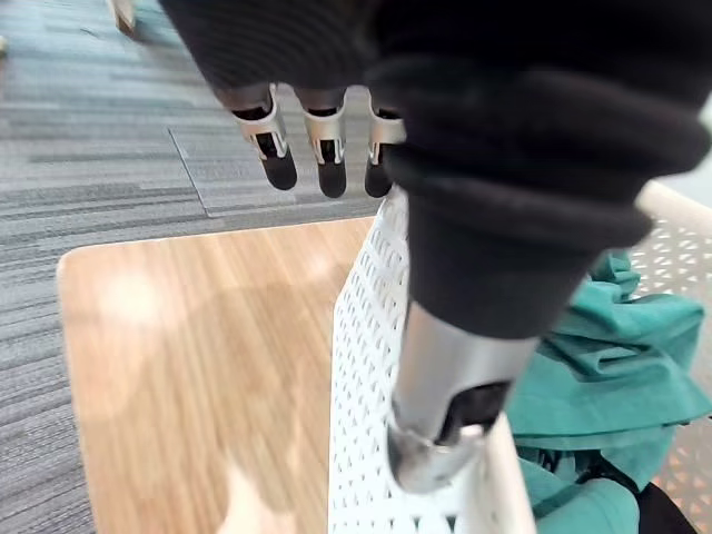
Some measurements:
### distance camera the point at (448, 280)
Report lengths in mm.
46

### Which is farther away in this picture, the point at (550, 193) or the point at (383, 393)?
point at (383, 393)

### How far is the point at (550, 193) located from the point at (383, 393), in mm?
85

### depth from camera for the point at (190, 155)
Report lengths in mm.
936

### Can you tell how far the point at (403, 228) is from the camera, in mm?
124

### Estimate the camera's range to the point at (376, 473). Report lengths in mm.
104

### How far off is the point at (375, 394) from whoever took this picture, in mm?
117

